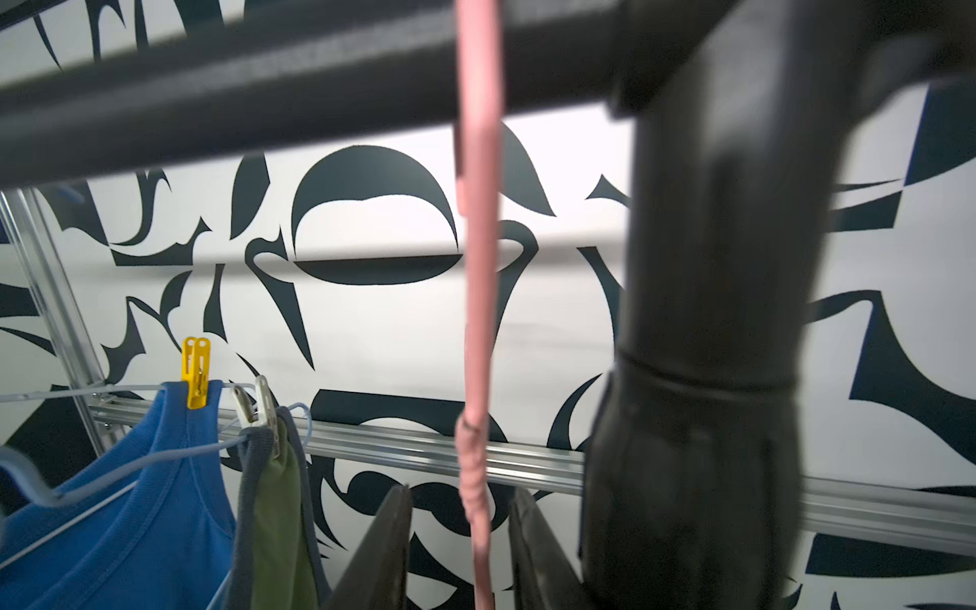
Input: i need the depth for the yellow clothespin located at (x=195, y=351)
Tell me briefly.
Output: Looks like 29.3 cm.
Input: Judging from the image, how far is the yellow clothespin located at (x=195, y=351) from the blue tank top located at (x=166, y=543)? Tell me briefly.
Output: 14.4 cm or so.
